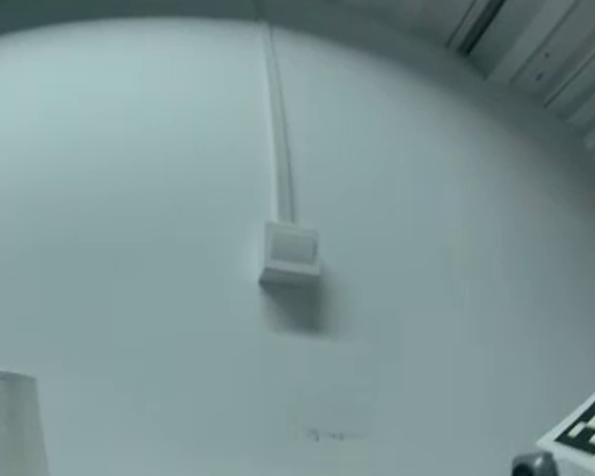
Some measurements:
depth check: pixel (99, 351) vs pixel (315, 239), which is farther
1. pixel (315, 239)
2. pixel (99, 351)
1
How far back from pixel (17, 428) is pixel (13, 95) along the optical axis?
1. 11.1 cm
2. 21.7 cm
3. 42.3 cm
3
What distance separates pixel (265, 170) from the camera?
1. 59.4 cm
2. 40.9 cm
1
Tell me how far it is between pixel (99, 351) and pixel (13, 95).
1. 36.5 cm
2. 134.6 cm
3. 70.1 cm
3
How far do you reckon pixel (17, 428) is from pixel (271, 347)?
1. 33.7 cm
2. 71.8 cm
1
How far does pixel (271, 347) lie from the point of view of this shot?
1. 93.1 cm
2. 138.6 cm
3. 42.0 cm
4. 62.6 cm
3
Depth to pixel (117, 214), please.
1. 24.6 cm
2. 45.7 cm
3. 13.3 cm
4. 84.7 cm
2
